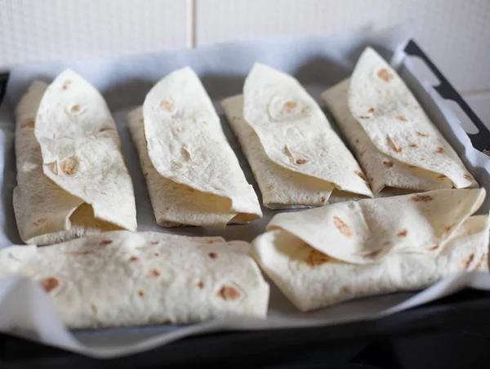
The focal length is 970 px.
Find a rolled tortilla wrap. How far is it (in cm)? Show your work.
Location: (374, 246)
Edge pixels: (260, 264), (488, 227)
Size in pixels = sqrt((488 - 260)^2 + (264 - 227)^2) = 231 px
Actual size: about 14.5 cm
Distance = focal length * actual size / size in pixels = 970 * 14.5 / 231 = 60.9 cm
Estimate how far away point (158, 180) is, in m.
0.683
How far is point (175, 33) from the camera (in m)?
0.810
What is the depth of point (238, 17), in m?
0.814
